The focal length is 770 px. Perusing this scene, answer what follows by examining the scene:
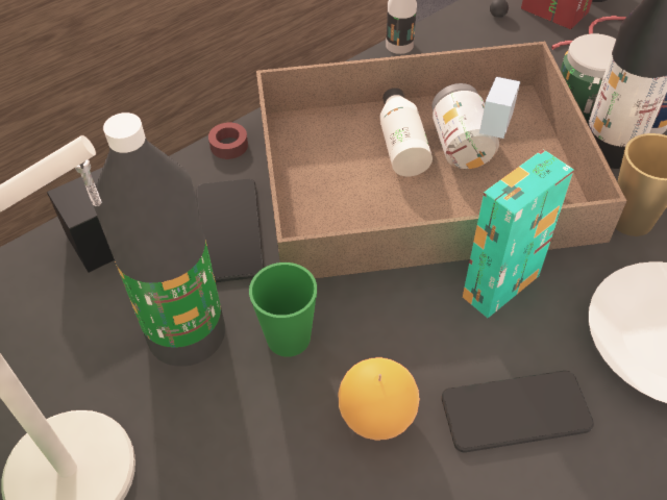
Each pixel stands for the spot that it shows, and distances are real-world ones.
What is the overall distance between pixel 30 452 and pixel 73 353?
0.403ft

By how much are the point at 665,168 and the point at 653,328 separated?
19.7cm

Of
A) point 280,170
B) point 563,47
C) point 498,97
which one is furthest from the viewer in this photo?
point 563,47

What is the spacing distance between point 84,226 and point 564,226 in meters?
0.550

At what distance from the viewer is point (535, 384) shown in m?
0.806

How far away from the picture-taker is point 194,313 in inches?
30.32

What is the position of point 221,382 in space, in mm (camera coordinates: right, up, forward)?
(-120, -142, 822)

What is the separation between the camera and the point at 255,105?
1.594 metres

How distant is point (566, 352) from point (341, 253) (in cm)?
27.1

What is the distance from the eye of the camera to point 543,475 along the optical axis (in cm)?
75.3

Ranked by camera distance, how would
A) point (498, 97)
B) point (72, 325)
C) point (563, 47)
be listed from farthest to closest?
1. point (563, 47)
2. point (498, 97)
3. point (72, 325)

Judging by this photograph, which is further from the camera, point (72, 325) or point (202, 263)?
point (72, 325)

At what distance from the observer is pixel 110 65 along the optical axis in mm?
1296

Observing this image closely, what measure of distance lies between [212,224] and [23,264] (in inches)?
9.08

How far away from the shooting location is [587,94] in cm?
101.8

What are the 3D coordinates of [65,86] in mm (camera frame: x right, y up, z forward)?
(-442, 269, 1264)

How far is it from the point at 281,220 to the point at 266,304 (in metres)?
0.162

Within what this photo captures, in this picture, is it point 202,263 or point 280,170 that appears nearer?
point 202,263

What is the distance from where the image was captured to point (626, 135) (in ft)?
3.164

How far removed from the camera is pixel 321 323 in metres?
0.867

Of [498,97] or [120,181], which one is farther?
[498,97]

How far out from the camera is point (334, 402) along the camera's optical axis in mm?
805

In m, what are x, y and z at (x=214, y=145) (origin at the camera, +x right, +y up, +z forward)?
(-0.159, 0.140, 1.021)
